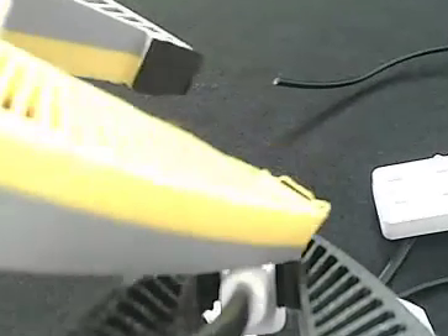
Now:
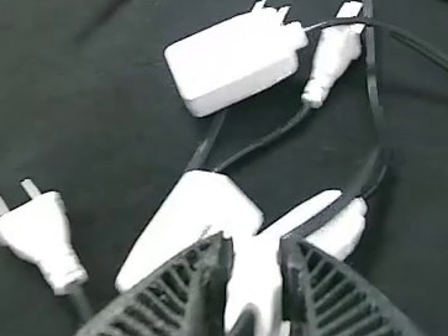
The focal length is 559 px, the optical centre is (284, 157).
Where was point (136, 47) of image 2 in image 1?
[336, 159]
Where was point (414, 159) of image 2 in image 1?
out of view
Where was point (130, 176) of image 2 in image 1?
hidden
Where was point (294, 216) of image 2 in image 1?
out of view
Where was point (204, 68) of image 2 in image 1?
[408, 197]
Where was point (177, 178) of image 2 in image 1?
hidden
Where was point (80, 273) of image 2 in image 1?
out of view
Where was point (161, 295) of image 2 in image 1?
on the gripper
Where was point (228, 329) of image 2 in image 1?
on the gripper
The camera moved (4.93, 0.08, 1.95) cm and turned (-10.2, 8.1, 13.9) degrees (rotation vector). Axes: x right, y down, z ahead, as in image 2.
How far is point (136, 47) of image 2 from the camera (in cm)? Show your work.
Same point in image 1: (336, 159)
Lens distortion: small
Corrected for the turn = (336, 159) rotated by (10.2, -8.1, -13.9) degrees = (244, 56)
Parallax in x = 244 − 136 = 108 px
Pixels from centre = 244 − 284 = -40 px
Depth = (focal length × move right − pixels from centre × move ahead) ÷ parallax = (559 × 4.93 − (-40) × 1.95) ÷ 108 = (2755.87 − (-78)) ÷ 108 = 2833.87 ÷ 108 = 26.2 cm
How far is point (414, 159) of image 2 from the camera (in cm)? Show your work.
Same point in image 1: out of view, so can't triangulate
Estimated depth ≈ 23.4 cm
